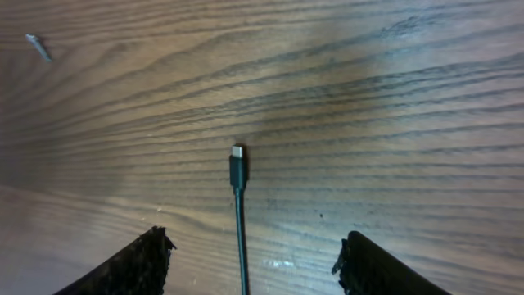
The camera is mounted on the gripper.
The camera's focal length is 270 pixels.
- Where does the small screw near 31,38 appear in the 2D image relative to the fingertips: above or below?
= above
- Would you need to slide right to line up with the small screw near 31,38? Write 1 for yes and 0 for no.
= 0
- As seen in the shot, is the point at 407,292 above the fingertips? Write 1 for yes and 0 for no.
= 0
